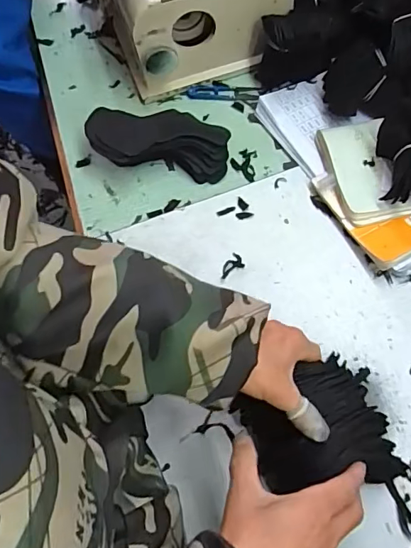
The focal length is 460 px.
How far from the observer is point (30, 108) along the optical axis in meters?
0.742

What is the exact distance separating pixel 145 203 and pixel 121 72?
228 mm

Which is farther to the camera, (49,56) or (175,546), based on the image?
(49,56)

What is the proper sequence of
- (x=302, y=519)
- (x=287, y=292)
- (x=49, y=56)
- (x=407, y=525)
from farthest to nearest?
1. (x=49, y=56)
2. (x=287, y=292)
3. (x=407, y=525)
4. (x=302, y=519)

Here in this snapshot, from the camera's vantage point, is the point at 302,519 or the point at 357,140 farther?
the point at 357,140

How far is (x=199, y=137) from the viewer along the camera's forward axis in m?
0.558

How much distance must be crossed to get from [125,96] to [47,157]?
209mm

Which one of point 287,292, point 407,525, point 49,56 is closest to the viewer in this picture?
point 407,525

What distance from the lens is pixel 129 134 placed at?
56.4cm

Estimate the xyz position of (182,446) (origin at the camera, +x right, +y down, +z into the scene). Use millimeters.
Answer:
(-16, 157, 485)

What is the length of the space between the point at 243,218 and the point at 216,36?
0.256m

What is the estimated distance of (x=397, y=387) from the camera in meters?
0.475

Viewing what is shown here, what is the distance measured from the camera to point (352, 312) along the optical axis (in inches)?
19.83

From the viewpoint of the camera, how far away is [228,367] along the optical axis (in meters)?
0.369

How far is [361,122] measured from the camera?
0.554m

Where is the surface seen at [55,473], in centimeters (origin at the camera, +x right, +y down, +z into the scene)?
(-6.6, 8.7, 24.3)

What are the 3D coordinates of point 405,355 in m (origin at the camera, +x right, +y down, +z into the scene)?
(0.215, 0.081, 0.482)

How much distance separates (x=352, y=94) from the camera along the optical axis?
55.4 cm

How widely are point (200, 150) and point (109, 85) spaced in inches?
8.14

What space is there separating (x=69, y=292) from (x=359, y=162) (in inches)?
14.44

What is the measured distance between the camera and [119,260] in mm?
366

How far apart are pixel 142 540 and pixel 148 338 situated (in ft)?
0.437

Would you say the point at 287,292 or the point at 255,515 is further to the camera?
the point at 287,292
